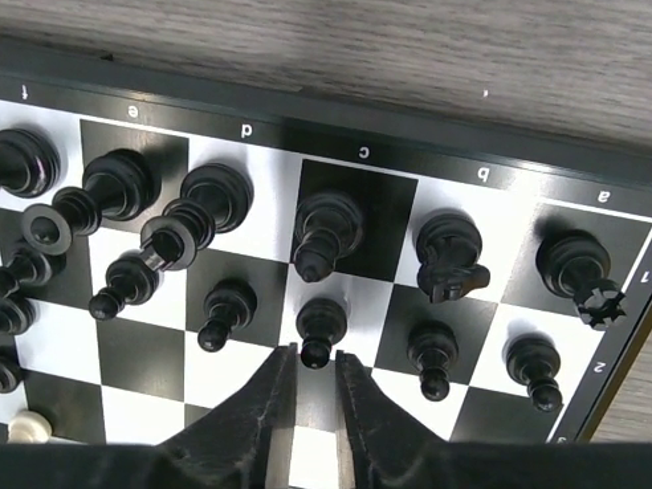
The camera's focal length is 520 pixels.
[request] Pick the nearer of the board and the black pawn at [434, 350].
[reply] black pawn
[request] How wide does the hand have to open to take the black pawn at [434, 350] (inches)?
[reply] 0.5
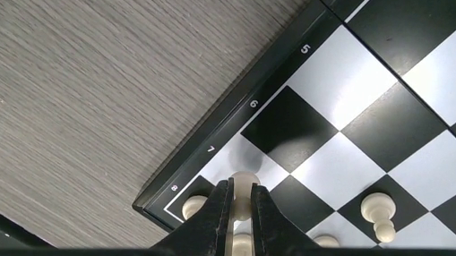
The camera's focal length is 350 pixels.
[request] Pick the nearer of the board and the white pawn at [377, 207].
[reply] board
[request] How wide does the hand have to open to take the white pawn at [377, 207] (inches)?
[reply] 0.5
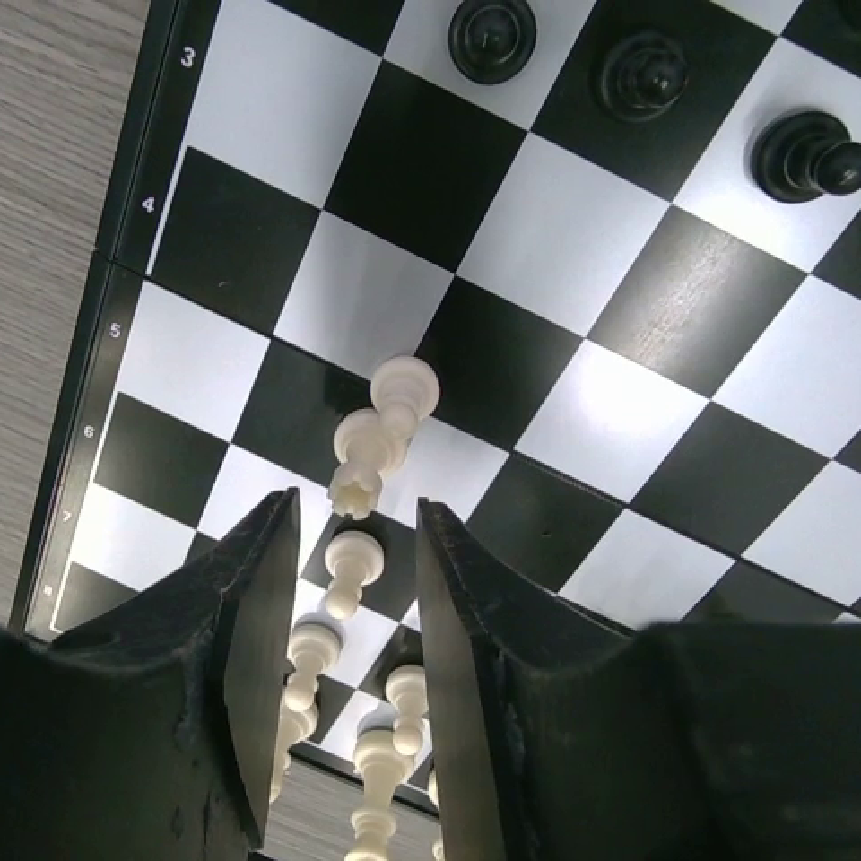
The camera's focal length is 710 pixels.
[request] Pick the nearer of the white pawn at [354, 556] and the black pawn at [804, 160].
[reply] black pawn
